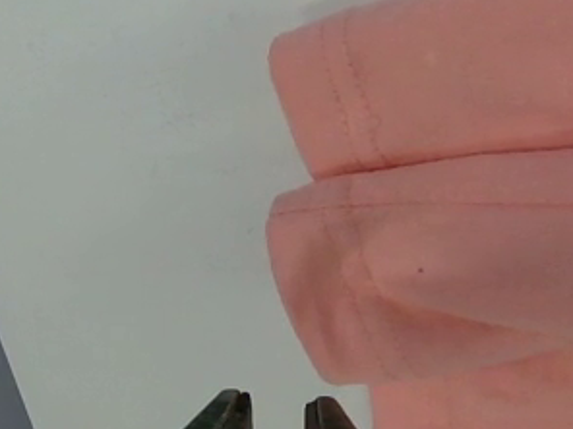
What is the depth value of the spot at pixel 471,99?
I'd estimate 17.4 centimeters.
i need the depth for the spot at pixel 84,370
Around 31.0 centimeters.
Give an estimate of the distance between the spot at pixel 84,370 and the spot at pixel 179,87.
Close to 13.4 centimeters.
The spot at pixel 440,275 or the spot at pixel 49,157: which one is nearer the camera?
That's the spot at pixel 440,275.
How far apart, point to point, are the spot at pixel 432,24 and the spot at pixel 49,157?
16.3 centimeters or so.
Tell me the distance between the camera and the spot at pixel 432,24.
The camera is 17.3 centimeters from the spot at pixel 432,24.
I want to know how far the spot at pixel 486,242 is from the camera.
About 17.2 centimeters.
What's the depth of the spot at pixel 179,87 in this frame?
It's about 24.0 centimeters away.
